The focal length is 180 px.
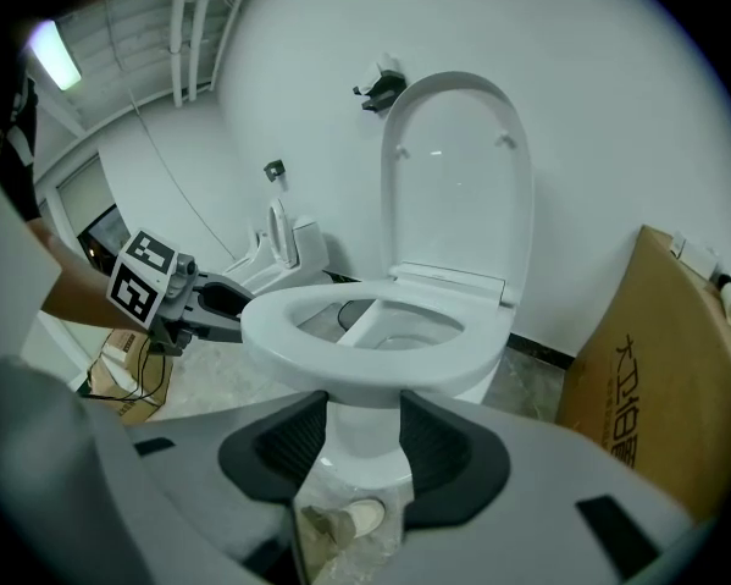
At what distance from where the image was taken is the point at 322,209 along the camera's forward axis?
4.052 feet

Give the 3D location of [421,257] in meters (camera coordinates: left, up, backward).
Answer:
(-0.170, 0.108, -0.544)

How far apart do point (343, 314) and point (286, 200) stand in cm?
131.6

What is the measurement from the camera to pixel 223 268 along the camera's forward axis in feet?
6.780

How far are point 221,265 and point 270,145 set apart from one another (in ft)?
5.364

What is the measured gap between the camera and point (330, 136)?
80.3 cm

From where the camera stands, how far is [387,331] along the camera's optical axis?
52.9cm

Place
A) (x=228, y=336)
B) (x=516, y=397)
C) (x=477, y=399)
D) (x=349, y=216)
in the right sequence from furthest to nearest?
(x=349, y=216)
(x=516, y=397)
(x=477, y=399)
(x=228, y=336)

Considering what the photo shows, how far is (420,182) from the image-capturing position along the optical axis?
44.9 centimetres

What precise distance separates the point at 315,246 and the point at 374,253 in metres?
0.386

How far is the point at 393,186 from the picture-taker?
19.43 inches

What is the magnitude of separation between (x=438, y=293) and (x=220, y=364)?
5.174 ft

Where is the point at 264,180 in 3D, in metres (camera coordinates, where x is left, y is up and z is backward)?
(1.035, 1.174, -1.599)

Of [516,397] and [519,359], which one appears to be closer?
[516,397]

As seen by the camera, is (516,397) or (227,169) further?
(227,169)

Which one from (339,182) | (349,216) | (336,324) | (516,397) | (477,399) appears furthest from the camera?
(336,324)

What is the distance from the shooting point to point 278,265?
1278 mm

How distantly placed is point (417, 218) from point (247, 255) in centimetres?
196.0

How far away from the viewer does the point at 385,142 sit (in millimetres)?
422

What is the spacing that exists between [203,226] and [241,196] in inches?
23.95

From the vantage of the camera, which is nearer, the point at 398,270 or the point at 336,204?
the point at 398,270

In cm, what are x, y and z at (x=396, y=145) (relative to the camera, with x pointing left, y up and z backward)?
(-8.5, 40.3, -43.1)

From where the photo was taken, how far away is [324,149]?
0.891 meters
